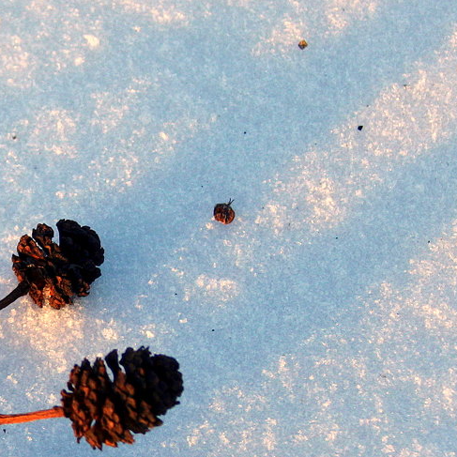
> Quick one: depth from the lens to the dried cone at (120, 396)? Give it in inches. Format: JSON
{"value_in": 6.4}
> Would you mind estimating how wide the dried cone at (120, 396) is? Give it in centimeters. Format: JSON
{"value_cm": 1.2}
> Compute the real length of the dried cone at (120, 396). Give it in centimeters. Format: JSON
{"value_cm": 1.7}
